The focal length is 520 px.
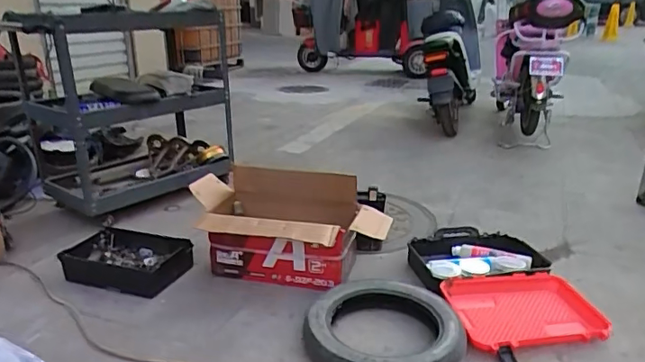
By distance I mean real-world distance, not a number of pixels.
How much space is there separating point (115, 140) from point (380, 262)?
1.640 metres

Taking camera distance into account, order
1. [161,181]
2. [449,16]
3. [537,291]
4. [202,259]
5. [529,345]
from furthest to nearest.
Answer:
1. [449,16]
2. [161,181]
3. [202,259]
4. [537,291]
5. [529,345]

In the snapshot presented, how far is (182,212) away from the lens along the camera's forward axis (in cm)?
185.6

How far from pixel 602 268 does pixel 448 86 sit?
54.90 inches

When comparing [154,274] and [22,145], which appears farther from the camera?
[22,145]

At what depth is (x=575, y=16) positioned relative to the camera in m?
2.543

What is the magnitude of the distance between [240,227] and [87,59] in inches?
72.93

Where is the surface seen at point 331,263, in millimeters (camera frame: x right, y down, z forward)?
(23, 226, 1404)

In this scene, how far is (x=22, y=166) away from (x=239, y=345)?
136.2 centimetres

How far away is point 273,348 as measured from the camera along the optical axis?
117.1cm

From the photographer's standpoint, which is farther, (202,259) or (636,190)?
(636,190)

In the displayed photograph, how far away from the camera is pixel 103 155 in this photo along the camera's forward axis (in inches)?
89.68

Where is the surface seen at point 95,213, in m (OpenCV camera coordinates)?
(-0.765, 0.112, 1.740)

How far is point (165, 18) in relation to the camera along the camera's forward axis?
1781 mm

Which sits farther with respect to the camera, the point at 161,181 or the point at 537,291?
the point at 161,181

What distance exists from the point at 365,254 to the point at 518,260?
1.479ft

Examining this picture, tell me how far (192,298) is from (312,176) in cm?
46.9

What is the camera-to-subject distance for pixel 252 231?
128.7 centimetres

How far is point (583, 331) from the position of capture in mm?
1220

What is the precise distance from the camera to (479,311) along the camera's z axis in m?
1.311

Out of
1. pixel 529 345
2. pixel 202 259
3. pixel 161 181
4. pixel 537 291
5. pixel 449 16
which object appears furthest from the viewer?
pixel 449 16

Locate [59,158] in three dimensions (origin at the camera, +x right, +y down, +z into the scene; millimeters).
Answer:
(-1021, -84, 2013)

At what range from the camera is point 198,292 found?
138.4 centimetres
